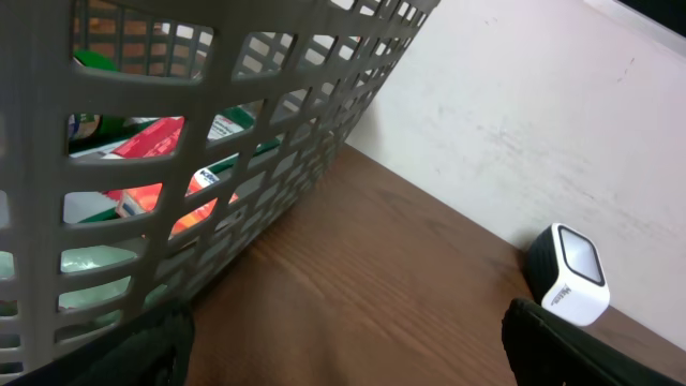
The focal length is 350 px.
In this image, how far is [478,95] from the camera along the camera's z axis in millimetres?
543

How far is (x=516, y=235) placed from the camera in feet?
2.00

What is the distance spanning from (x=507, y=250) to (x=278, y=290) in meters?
0.44

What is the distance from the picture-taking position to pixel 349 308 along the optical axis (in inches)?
12.90

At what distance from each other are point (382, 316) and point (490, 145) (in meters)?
0.36

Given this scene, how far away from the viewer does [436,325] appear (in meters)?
0.36

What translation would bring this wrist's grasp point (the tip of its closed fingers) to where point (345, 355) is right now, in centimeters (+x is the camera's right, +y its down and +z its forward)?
(0.1, 10.0, 19.1)

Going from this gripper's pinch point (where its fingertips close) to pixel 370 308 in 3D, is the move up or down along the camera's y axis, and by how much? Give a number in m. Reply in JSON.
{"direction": "down", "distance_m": 0.078}

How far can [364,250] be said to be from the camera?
1.341ft

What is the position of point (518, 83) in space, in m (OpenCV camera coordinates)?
(0.259, -0.166, 0.520)

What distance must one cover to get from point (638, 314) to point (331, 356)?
614 millimetres

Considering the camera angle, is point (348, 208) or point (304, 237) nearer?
point (304, 237)

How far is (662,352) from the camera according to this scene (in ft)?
1.81

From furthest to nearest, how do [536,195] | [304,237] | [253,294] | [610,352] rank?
1. [536,195]
2. [304,237]
3. [253,294]
4. [610,352]

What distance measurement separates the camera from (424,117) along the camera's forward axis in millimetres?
580

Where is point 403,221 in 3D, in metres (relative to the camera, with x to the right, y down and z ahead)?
(0.084, 0.040, 0.504)

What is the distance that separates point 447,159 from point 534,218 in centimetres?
17.7

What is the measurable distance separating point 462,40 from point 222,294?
0.48 m

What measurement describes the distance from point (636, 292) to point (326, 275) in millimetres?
571

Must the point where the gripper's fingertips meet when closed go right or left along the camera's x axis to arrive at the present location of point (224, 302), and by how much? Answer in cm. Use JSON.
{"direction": "left", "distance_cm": 9.4}

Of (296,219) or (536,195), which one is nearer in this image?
(296,219)

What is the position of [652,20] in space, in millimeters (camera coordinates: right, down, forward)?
(423, -238, 477)

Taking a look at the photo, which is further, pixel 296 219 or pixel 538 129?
pixel 538 129

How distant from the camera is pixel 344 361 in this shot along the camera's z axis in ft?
0.92

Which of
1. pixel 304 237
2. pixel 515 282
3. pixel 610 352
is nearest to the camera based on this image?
pixel 610 352

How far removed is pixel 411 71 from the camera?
559 mm

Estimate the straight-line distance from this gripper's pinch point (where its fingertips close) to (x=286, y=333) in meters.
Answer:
0.20
